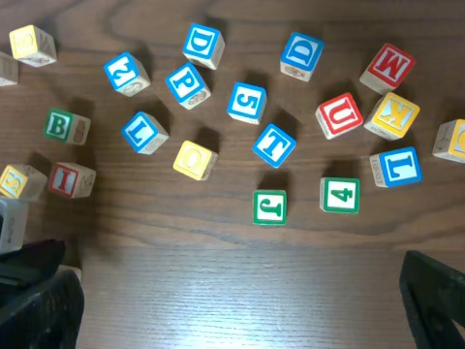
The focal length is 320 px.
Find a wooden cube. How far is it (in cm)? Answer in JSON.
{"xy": [32, 42], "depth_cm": 32.6}
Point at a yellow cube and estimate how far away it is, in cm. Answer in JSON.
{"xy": [393, 114], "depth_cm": 27.0}
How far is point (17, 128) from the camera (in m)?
0.36
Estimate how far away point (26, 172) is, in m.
0.33
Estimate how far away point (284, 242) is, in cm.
31.3
